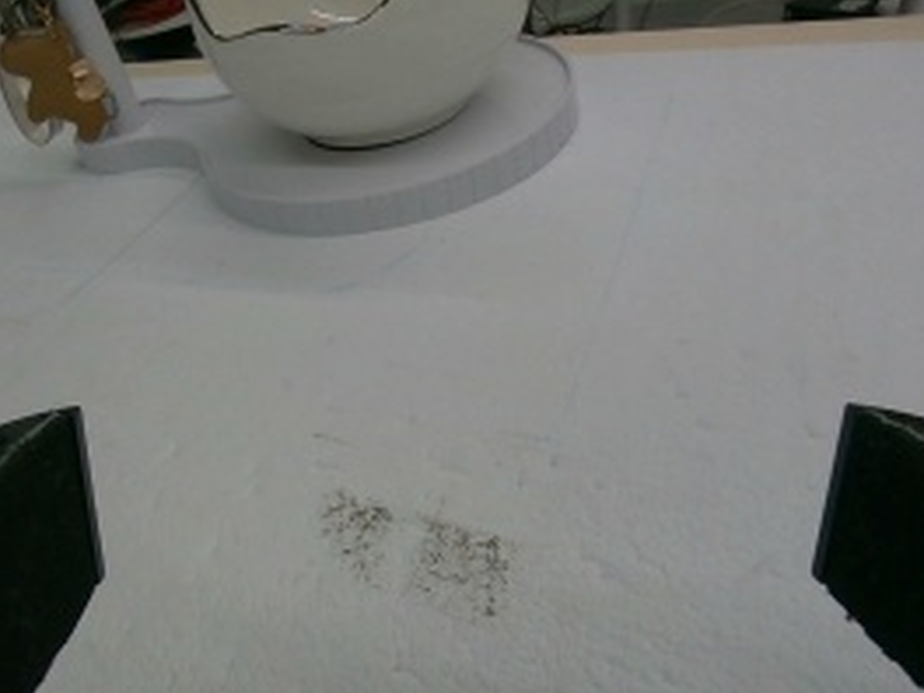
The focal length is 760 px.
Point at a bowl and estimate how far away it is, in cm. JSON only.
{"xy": [355, 64], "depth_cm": 26.4}
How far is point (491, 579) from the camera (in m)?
0.172
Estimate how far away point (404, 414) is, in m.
0.216
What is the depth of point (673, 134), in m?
0.297
